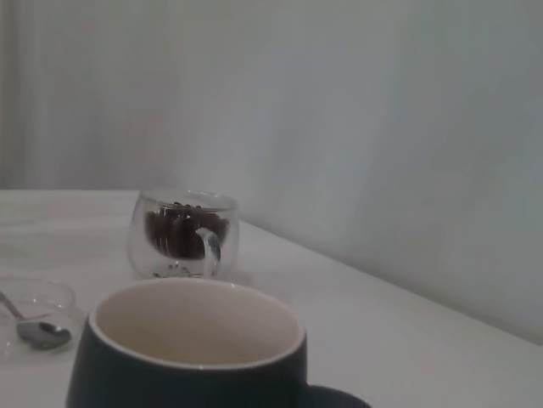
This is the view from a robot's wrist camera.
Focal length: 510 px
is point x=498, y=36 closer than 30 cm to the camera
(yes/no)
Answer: No.
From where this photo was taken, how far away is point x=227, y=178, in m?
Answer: 0.734 m from the camera.
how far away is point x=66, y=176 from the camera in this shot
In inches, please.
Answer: About 40.5 in.
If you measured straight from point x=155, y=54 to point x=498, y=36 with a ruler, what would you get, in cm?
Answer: That's roughly 53.1 cm.
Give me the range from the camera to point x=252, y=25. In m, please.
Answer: Depth: 0.671 m.
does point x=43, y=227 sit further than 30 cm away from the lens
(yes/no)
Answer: Yes.
